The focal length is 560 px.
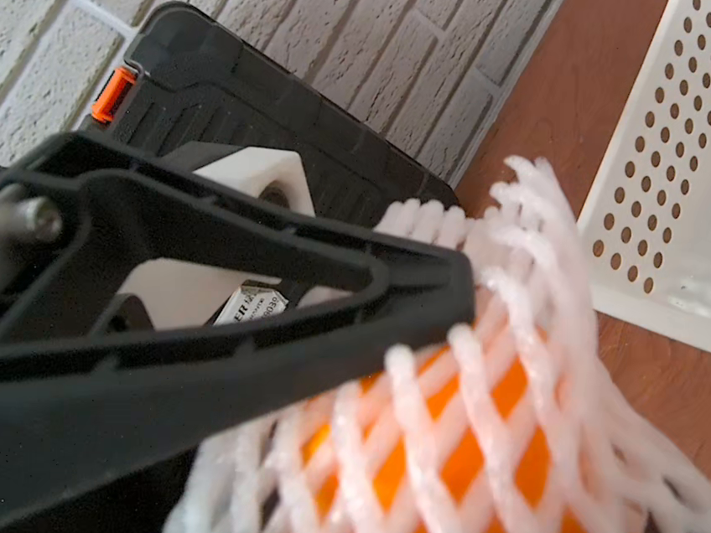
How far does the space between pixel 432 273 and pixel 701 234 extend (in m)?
0.262

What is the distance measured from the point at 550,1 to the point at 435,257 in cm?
57.3

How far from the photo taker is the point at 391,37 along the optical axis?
0.535 m

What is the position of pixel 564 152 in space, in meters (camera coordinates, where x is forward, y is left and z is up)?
(0.415, -0.164, 0.083)

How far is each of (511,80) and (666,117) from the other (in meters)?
0.331

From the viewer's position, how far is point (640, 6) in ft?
1.306

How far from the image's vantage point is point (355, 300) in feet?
0.301

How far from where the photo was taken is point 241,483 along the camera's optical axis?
93 mm

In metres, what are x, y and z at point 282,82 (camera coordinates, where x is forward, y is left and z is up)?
(0.426, 0.050, 0.128)

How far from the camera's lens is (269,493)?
9.6cm

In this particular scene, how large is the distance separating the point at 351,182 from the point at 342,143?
0.029 meters

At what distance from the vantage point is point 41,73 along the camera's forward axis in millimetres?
475

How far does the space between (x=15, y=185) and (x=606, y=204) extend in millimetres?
246

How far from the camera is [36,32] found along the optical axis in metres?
0.465

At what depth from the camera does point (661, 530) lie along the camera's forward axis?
0.072 m

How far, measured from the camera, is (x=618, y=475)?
0.249ft

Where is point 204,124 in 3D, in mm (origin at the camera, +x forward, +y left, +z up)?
(414, 99, 94)
